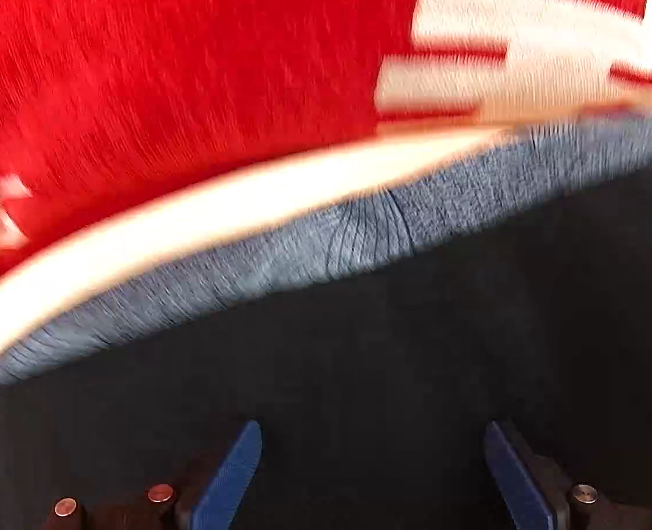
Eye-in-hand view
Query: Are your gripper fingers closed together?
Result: No, they are apart.
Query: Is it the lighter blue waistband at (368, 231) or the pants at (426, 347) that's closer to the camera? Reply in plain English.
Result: Of the lighter blue waistband at (368, 231) and the pants at (426, 347), the shallower in depth is the pants.
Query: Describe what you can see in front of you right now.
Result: A black garment with a gathered grey-blue band along its upper edge fills the lower part of the view. Above it is a red fabric with a cream pattern, with a pale cream strip running between the two. My two gripper fingers, with blue tips, are at the bottom edge of the image.
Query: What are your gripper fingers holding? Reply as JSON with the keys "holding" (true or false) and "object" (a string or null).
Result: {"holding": false, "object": null}
